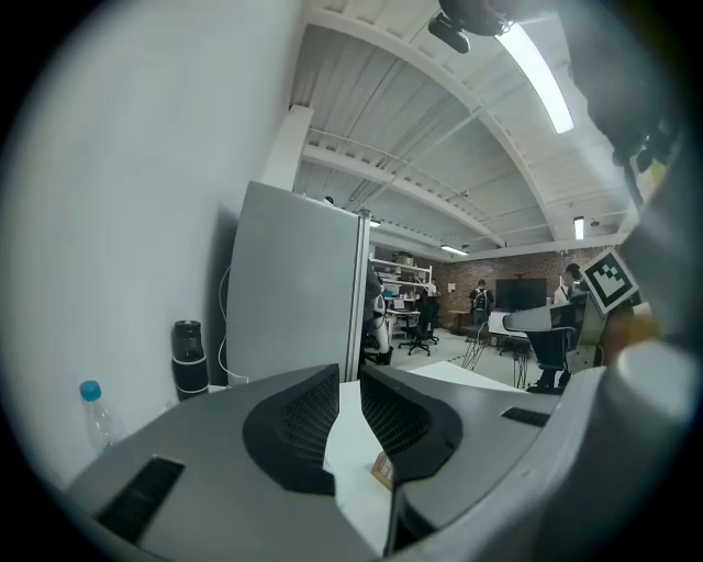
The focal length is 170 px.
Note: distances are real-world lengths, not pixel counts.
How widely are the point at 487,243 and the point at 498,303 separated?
5.804 feet

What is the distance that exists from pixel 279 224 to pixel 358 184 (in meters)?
2.65

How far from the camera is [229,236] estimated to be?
0.67 meters

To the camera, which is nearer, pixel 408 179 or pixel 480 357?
pixel 408 179

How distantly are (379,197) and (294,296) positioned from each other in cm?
305.0

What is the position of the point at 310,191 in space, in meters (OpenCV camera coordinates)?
(-0.845, -1.805, 3.027)

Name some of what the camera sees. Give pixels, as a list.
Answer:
- holder (382,470)

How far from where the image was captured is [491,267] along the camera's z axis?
388.1 centimetres

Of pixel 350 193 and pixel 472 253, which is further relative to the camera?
pixel 472 253

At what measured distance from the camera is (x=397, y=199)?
3.01 meters

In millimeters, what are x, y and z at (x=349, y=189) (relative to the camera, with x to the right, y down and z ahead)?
(-52, -1737, 2879)

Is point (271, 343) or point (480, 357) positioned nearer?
point (271, 343)

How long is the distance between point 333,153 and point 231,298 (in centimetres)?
234.6

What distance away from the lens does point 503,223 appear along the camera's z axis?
295.1 cm

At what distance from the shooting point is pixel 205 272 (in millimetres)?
492

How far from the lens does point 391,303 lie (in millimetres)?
3908

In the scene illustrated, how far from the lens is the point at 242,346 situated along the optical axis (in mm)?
491

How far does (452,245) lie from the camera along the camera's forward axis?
14.440 feet
